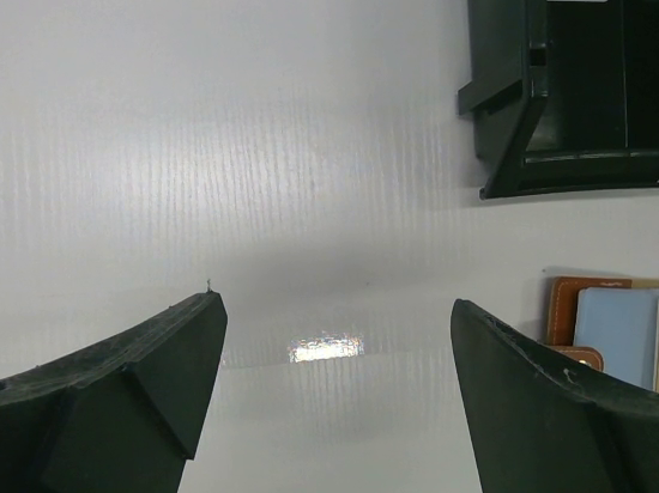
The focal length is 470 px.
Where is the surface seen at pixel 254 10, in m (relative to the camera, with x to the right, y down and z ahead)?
(-0.040, -0.127, 0.254)

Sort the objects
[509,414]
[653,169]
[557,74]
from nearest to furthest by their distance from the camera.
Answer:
[509,414] < [653,169] < [557,74]

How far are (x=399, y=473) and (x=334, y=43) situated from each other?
249mm

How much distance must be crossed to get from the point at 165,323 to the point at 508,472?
0.274 ft

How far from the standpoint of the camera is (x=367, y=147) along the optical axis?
0.862 feet

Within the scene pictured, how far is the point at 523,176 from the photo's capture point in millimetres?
231

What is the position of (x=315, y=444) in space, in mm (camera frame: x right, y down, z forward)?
(-8, 113, 266)

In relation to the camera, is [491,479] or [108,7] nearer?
[491,479]

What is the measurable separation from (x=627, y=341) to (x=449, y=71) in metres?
0.194

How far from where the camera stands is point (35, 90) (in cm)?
24.4

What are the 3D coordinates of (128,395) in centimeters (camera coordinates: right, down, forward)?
(-3.7, 2.8, 8.8)

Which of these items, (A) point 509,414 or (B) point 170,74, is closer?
(A) point 509,414

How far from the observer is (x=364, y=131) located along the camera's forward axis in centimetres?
26.2

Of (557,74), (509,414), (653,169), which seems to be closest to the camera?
(509,414)

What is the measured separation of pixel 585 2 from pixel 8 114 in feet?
1.061

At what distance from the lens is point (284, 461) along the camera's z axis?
0.265 m

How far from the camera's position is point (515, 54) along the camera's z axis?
20.1 centimetres

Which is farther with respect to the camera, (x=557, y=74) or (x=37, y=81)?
(x=557, y=74)

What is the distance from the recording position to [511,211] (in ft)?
0.898

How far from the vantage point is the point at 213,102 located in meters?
0.254

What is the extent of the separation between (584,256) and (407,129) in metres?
0.134

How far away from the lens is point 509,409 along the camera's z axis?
91 mm

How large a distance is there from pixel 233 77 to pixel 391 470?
24.1cm
